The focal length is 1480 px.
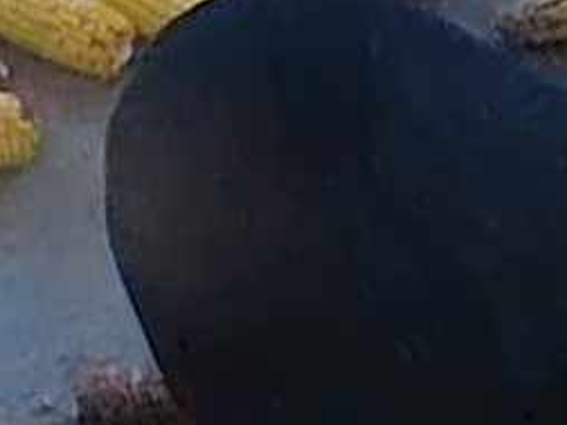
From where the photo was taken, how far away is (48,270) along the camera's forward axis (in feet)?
2.912

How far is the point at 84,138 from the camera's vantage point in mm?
908

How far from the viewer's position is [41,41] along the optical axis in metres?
0.950

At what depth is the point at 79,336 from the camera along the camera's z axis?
877mm

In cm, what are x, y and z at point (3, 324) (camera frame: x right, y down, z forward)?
(-16.9, 6.9, 88.4)

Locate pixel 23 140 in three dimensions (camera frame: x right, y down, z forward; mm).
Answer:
(-161, -45, 908)

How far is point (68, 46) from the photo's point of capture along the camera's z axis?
3.117ft

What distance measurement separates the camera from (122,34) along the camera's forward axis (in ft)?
3.151

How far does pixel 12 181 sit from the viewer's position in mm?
908

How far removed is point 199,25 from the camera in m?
0.431

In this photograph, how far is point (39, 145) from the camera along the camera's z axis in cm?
91.3
